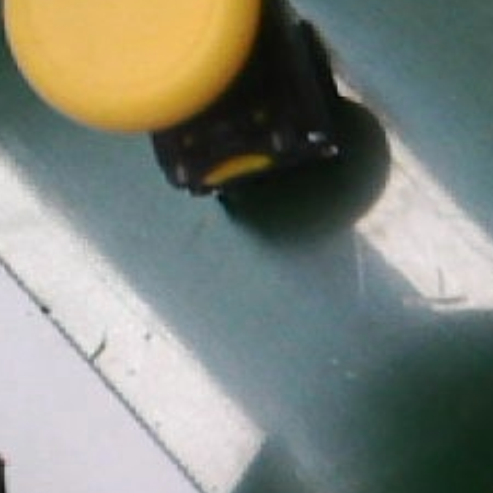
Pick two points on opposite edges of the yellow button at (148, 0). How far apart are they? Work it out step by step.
Physical size: about 3.4 cm
Edges: (5, 0), (259, 0)
Apparent size = 259 - 5 = 254 px
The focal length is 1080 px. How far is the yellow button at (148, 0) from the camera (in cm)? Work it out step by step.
Distance = focal length * physical size / apparent size = 1080 * 3.4 / 254 = 14.5 cm
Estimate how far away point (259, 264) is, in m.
0.223
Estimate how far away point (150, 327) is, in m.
0.224
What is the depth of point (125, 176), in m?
0.229
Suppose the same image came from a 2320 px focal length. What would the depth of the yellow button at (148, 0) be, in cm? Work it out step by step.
Distance = focal length * physical size / apparent size = 2320 * 3.4 / 254 = 31.1 cm
